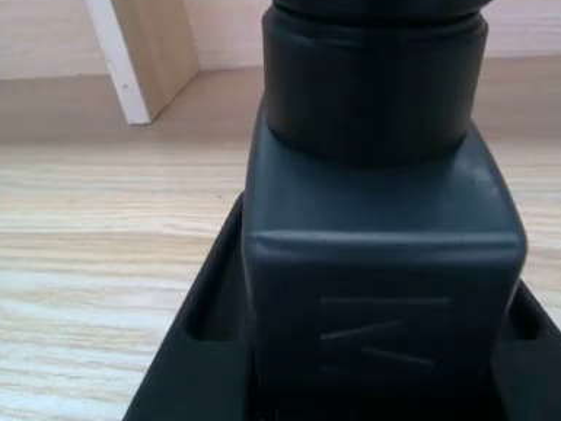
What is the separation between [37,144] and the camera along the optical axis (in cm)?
33.5

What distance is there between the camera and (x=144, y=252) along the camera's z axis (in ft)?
0.717

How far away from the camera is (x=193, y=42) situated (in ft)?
1.289

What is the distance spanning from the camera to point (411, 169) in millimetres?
68

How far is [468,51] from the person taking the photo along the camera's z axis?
62 millimetres

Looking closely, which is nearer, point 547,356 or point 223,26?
point 547,356

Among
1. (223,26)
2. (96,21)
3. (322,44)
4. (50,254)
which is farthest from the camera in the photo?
(223,26)

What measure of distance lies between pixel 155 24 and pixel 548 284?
304 millimetres

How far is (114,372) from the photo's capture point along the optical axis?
0.168m

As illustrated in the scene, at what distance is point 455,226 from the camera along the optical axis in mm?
60

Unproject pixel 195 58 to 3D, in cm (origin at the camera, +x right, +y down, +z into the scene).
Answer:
(-6.9, -12.4, 39.8)

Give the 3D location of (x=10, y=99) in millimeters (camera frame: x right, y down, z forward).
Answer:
(-226, -93, 416)

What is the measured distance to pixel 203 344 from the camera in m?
0.079

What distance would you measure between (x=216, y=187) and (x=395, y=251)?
202mm

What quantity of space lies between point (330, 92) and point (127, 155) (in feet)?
0.842

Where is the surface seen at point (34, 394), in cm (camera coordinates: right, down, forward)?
(-8.3, 6.3, 16.6)

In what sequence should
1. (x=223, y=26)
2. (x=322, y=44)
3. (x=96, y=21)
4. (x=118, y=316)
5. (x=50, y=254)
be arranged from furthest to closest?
1. (x=223, y=26)
2. (x=96, y=21)
3. (x=50, y=254)
4. (x=118, y=316)
5. (x=322, y=44)

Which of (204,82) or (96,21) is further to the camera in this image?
(204,82)

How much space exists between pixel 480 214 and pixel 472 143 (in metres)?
0.017

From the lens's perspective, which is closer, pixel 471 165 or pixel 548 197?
pixel 471 165

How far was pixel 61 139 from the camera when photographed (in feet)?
1.099

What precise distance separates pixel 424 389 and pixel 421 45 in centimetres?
5.0

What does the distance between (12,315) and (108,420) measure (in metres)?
0.076
